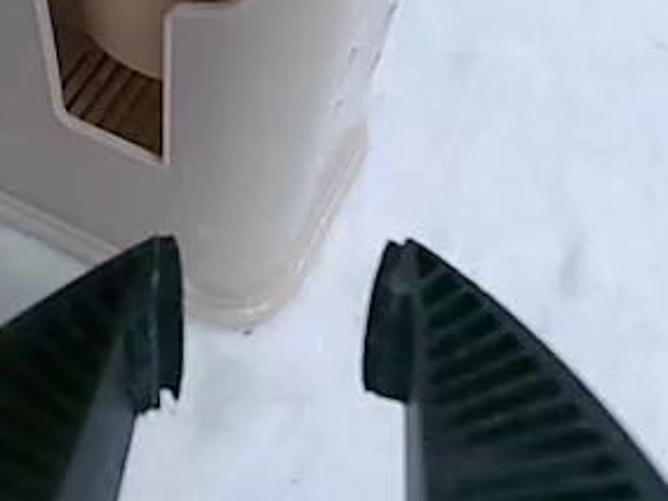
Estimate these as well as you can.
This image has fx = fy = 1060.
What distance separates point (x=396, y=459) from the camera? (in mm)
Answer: 236mm.
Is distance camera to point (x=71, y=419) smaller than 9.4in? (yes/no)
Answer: Yes.
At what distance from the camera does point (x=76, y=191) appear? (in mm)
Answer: 222mm.
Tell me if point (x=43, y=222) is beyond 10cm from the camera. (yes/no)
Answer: Yes.
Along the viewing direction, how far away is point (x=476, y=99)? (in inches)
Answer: 11.1in.
